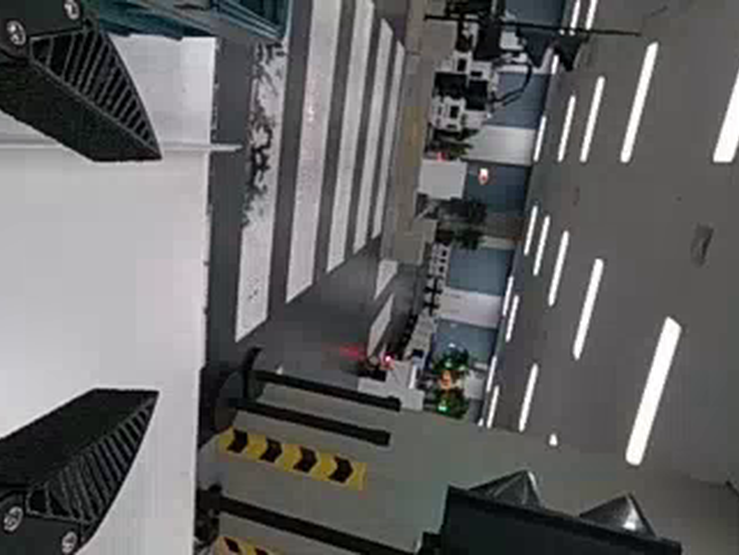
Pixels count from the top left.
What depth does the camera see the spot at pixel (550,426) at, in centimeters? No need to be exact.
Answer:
700
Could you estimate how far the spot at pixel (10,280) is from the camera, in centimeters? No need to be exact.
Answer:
36
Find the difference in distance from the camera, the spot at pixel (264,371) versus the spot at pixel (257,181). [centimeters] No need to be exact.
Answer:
43
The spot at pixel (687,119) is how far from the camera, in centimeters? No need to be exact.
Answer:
435
